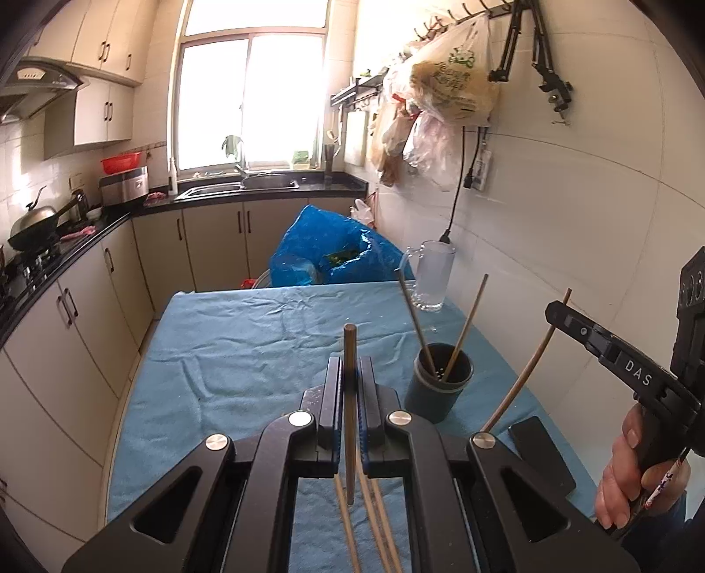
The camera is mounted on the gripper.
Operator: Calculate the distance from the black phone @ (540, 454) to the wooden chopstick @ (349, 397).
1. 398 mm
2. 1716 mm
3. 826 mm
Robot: 1
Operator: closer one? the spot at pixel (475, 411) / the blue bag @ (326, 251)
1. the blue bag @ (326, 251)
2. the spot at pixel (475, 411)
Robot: 2
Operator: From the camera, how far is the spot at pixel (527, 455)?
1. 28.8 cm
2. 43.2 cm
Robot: 1
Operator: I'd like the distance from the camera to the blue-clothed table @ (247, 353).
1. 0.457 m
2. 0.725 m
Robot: 1
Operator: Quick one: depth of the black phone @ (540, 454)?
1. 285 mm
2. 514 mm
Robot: 1
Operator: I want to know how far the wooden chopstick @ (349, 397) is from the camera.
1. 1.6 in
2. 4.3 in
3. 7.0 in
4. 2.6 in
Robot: 2
